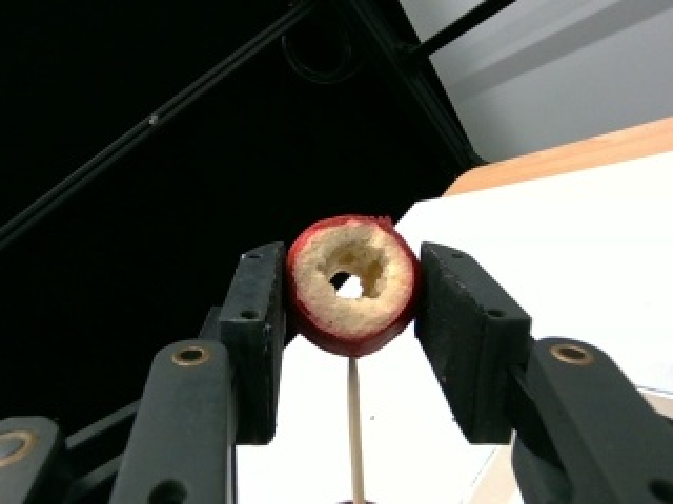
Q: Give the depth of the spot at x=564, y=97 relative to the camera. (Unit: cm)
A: 152.8 centimeters
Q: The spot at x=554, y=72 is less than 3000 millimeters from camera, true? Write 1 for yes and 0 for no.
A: 1
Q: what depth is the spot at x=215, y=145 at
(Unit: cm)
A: 129.5 centimeters
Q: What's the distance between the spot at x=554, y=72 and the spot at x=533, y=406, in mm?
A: 1696 millimeters
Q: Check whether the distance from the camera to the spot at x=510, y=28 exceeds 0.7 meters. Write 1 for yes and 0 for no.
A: 1
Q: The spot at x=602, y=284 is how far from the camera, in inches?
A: 11.8 inches
